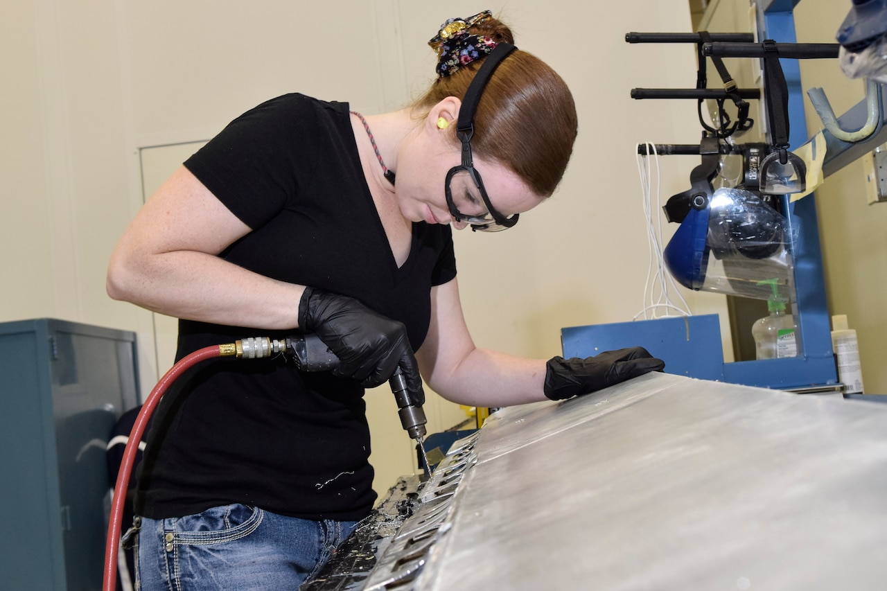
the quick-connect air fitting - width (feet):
0.1
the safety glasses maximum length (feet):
0.8
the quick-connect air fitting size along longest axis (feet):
0.3
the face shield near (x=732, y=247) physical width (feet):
0.7
